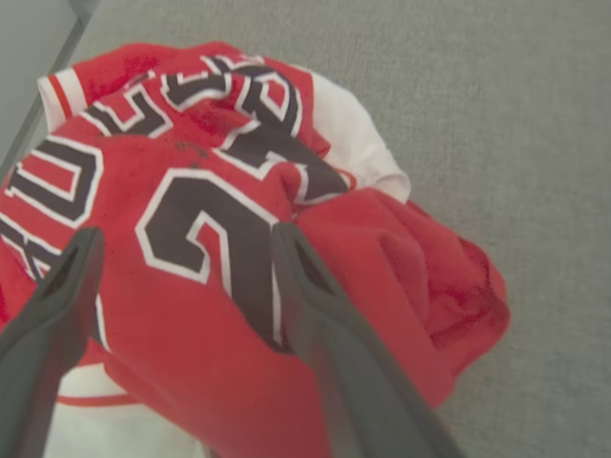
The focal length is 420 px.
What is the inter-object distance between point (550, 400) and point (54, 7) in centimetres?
65.4

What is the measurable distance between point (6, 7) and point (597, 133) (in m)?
0.580

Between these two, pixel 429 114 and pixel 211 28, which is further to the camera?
pixel 211 28

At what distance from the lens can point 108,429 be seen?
0.531ft

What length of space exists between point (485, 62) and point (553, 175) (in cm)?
8.6

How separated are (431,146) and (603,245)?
91mm

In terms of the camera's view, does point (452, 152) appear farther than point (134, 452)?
Yes

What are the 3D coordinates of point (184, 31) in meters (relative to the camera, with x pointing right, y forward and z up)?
(-0.093, 0.310, 0.155)

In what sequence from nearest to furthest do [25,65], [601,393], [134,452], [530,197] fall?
[134,452]
[601,393]
[530,197]
[25,65]

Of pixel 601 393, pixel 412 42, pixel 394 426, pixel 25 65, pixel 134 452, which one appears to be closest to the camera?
pixel 394 426

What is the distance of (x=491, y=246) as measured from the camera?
0.748ft

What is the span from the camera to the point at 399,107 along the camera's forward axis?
267 mm

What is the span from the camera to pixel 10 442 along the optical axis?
0.052m

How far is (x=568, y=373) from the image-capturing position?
205 millimetres

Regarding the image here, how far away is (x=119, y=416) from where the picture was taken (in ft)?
0.533

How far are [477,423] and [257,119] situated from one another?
0.513ft

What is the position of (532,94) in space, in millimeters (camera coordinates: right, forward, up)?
(130, 272, 79)

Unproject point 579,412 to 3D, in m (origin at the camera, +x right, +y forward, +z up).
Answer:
(0.110, 0.199, -0.075)

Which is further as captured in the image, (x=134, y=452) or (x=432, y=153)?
(x=432, y=153)

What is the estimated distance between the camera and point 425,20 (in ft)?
0.995

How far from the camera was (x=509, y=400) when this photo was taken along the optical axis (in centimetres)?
20.1

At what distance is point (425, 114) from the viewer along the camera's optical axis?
0.265 meters

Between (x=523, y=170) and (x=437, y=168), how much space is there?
43 mm
